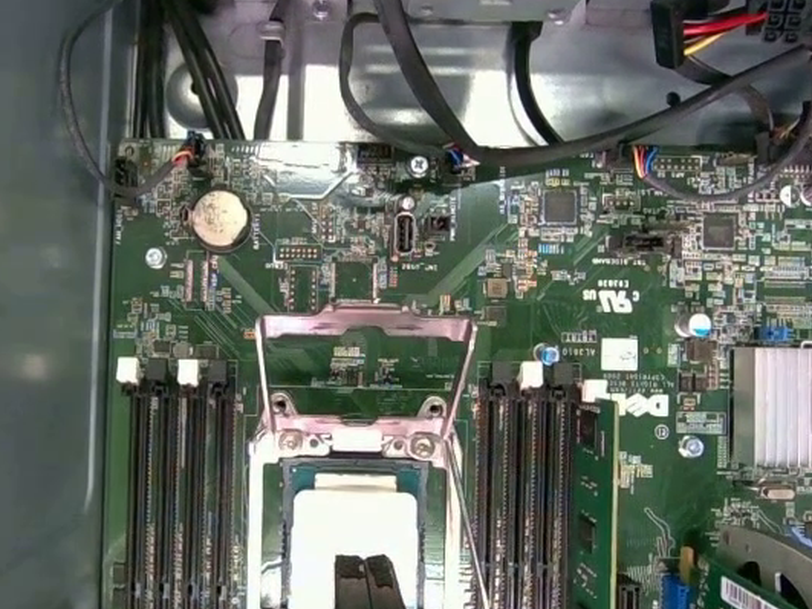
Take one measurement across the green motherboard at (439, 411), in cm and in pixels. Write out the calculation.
Real size ≈ 23.0 cm
Edges: (109, 407), (768, 416)
Apparent size = √((768 - 109)² + (416 - 407)²) = 659 px
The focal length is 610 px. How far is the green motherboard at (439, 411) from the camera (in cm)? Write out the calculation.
Depth = focal length · real size / apparent size = 610 · 23.0 / 659 = 21.3 cm
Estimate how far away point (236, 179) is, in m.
0.221
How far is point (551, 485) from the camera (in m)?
0.212
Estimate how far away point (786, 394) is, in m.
0.207
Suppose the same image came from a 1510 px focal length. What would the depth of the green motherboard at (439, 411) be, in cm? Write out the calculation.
Depth = focal length · real size / apparent size = 1510 · 23.0 / 659 = 52.7 cm
